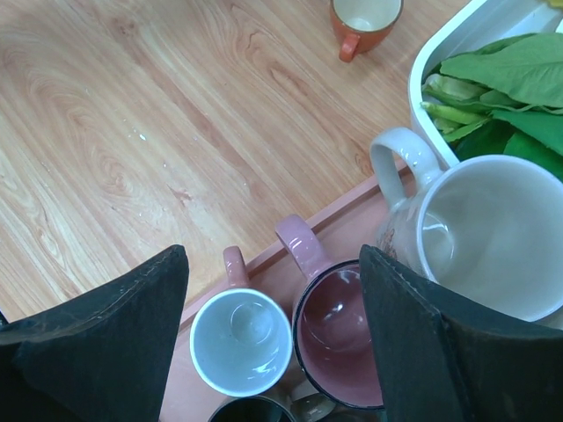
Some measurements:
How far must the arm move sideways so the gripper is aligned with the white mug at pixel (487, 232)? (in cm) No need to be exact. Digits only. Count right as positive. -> 17
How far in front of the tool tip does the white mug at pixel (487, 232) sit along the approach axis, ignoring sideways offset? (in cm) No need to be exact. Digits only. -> 9
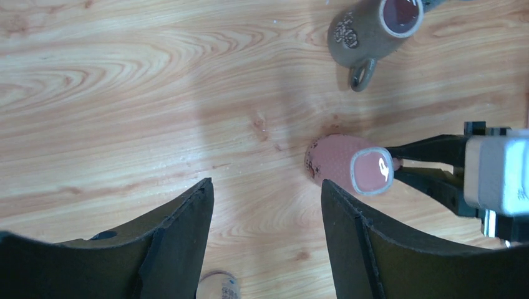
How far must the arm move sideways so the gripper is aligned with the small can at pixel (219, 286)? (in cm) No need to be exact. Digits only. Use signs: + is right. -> -5
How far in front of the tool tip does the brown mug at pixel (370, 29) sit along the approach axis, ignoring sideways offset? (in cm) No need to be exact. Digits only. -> 15
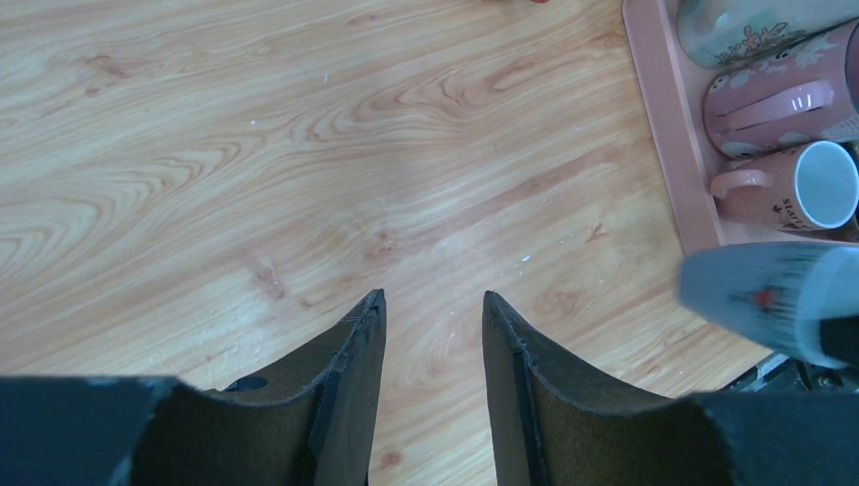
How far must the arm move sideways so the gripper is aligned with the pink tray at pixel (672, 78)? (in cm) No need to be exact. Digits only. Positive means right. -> 21
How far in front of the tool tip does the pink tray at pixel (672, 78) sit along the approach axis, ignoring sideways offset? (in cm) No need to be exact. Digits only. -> 28
